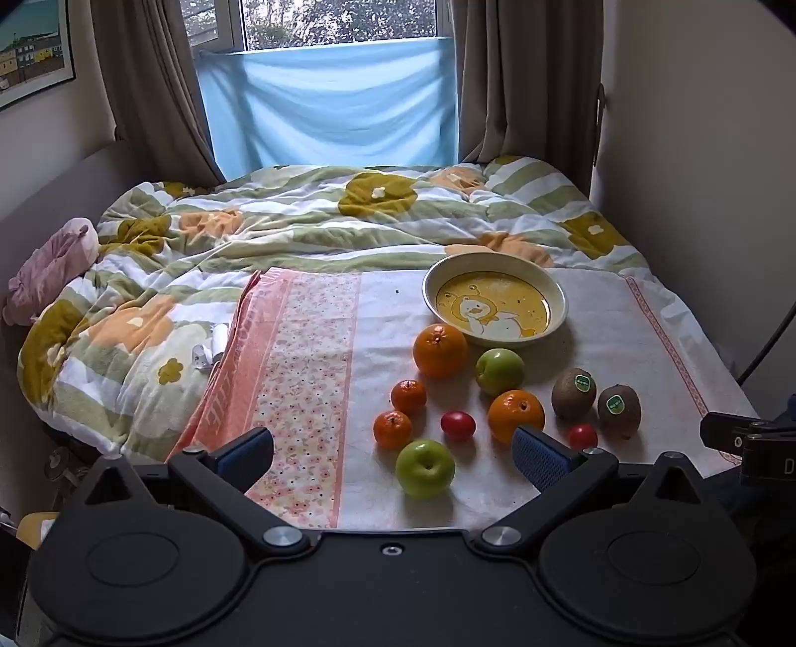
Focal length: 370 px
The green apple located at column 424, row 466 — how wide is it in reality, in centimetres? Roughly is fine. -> About 5 cm across.
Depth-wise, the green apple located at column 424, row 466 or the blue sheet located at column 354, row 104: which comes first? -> The green apple, I think.
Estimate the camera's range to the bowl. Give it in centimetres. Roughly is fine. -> It's about 54 cm away.
